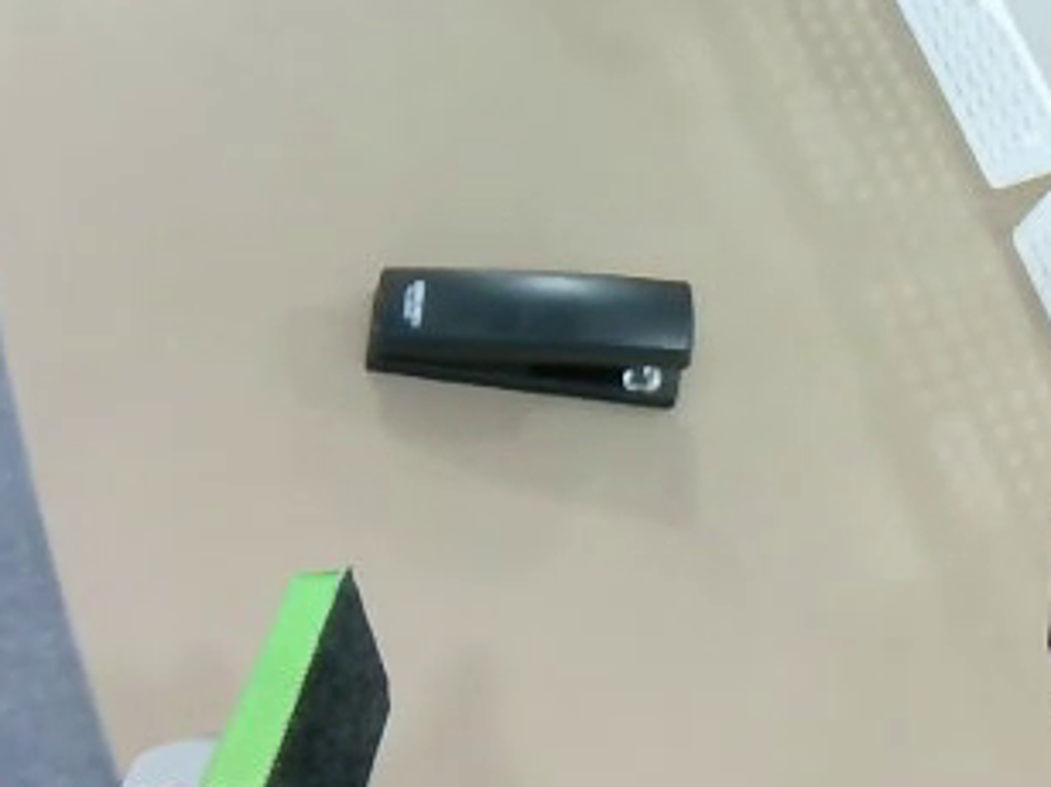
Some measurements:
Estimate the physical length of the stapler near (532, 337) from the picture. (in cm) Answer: Around 11.3 cm
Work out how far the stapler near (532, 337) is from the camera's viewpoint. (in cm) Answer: Around 42.7 cm
